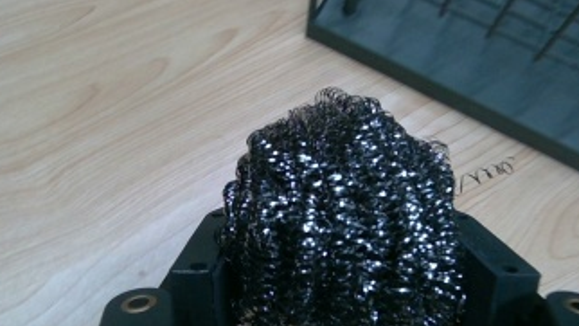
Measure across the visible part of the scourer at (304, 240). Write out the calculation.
Real size ≈ 4.6 cm
Opposite edges: (222, 249), (455, 226)
Size in pixels = √((455 - 222)² + (249 - 226)²) = 234 px
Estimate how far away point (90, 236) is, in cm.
18.7
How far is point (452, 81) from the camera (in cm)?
23.6
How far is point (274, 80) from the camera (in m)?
0.240
